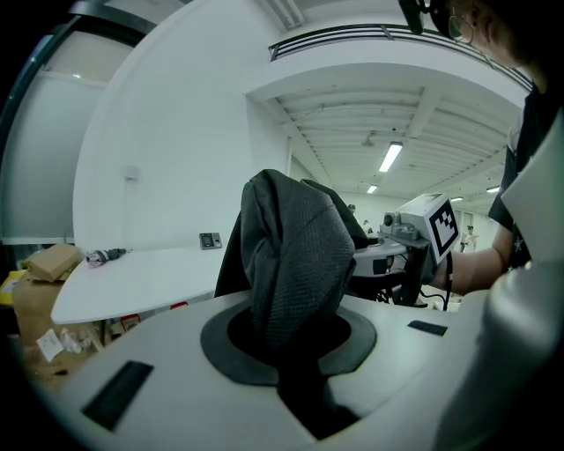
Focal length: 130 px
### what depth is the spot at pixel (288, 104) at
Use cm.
I'd say 151.7 cm.

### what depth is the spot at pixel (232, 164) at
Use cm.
I'd say 123.2 cm.

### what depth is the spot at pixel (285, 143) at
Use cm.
I'd say 208.5 cm.

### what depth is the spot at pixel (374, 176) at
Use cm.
I'd say 371.3 cm.

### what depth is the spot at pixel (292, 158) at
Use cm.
I'd say 269.8 cm.

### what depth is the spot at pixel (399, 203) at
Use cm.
I'd say 406.6 cm.

